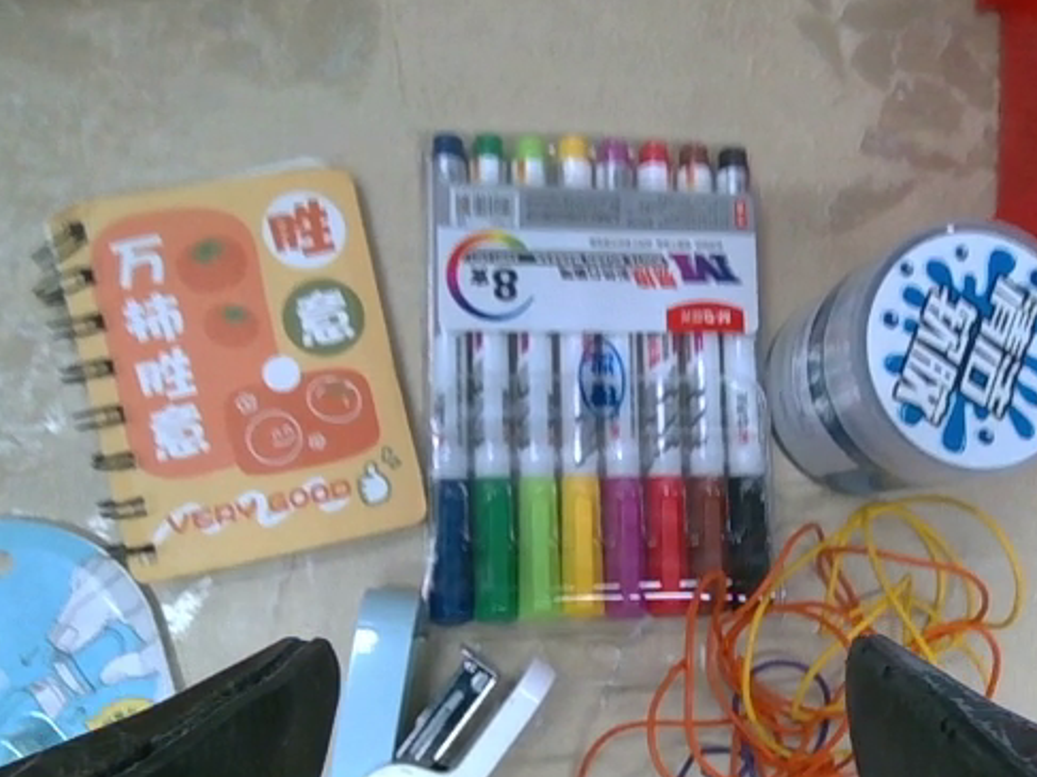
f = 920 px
### Seen from the camera, does reaching the orange notebook seen at (211, 286) from its right put the hand between the marker pack seen at (593, 265) and the orange notebook seen at (211, 286)?
yes

### After a quarter turn clockwise, is the orange notebook seen at (211, 286) above or below the marker pack seen at (593, 265)?
above

